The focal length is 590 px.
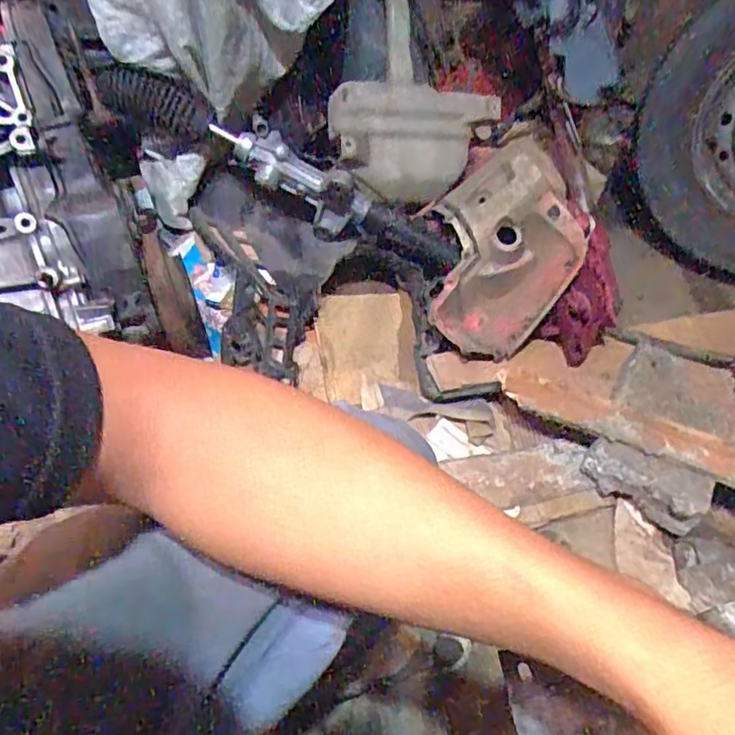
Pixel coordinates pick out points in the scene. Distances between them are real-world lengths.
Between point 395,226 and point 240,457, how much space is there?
78.5cm

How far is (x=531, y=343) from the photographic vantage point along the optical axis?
97.4cm

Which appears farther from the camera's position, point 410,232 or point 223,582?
point 410,232

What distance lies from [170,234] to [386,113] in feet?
1.29

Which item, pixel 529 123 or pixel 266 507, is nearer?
pixel 266 507

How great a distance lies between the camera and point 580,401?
0.82 metres

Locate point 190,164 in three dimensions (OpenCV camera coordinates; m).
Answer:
(-0.273, -0.313, 0.907)

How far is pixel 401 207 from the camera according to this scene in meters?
0.99

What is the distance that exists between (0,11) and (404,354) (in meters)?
0.66

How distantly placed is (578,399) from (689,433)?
0.16 metres

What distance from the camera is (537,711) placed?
0.34 meters

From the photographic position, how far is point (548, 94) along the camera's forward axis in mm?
1068

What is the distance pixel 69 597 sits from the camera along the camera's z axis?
32.1 centimetres

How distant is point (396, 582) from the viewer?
24.2 centimetres

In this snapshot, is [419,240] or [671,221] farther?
[671,221]

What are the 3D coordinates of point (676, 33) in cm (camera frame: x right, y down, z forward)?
(53.3, -57.6, 101.6)

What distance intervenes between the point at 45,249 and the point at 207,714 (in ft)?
1.72

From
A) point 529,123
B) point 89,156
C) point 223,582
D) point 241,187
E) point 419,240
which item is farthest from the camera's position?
point 529,123

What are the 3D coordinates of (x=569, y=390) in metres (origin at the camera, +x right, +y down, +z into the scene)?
(0.283, 0.032, 0.825)

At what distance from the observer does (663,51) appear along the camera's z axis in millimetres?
1037

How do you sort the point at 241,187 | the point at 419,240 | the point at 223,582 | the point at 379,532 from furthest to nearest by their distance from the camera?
1. the point at 419,240
2. the point at 241,187
3. the point at 223,582
4. the point at 379,532

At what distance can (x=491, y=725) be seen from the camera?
69.0 centimetres

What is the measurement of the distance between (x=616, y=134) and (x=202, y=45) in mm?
816
